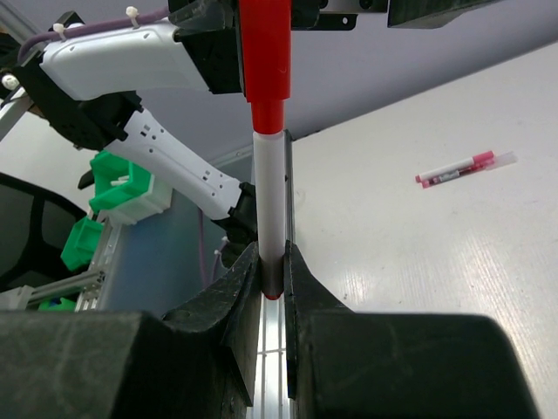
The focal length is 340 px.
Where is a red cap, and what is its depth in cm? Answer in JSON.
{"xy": [264, 17], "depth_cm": 7.5}
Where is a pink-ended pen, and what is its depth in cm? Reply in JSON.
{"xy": [486, 156], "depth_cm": 54.9}
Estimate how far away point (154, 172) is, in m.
0.47
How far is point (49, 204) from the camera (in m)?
1.34
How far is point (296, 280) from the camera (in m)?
0.10
